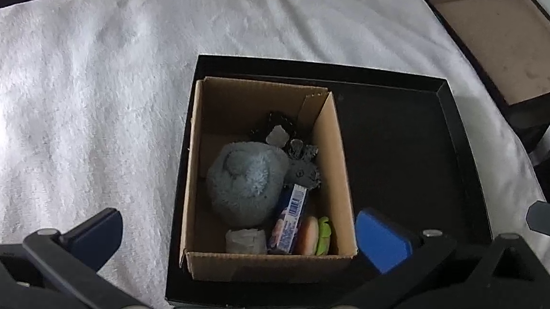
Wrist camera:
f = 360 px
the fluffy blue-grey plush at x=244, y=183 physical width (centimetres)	7.7
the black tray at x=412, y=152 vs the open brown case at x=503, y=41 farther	open brown case
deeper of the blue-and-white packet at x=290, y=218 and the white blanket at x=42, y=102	white blanket
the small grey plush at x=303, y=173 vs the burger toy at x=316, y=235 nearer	burger toy
